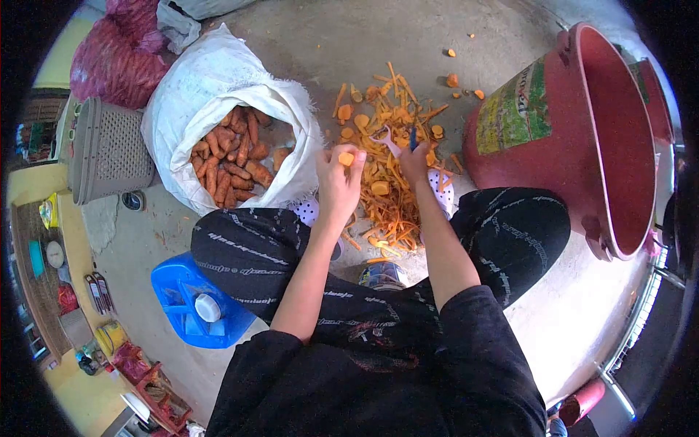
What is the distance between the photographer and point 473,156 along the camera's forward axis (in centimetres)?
57.3

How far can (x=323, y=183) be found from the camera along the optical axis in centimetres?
33.2

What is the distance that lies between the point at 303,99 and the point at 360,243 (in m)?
0.487

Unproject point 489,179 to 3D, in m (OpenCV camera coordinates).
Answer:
(0.370, -0.105, 0.509)

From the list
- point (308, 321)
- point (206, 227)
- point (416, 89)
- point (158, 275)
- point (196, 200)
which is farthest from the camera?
point (416, 89)

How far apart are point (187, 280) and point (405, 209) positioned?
63.5 cm

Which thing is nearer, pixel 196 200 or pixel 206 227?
pixel 206 227

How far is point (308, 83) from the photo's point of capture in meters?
0.642

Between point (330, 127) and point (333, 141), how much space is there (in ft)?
0.158

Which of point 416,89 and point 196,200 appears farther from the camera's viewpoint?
point 416,89

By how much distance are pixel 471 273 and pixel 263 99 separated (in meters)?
0.590

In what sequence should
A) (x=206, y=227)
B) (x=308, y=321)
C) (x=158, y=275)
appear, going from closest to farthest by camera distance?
(x=206, y=227), (x=308, y=321), (x=158, y=275)

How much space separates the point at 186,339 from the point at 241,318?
23.8 centimetres

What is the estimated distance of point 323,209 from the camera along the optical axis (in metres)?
0.336

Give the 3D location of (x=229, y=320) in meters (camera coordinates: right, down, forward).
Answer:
(-0.298, 0.247, 0.450)

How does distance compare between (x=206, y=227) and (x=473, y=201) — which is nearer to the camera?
(x=206, y=227)

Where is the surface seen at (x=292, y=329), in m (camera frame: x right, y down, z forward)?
(-0.089, 0.168, 0.306)

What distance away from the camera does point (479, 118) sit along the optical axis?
47.8cm

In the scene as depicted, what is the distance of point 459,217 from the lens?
0.484 m

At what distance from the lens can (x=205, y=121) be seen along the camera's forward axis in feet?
1.483

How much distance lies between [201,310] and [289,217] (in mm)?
321

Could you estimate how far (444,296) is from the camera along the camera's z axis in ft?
0.990

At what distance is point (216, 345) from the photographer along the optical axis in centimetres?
43.6
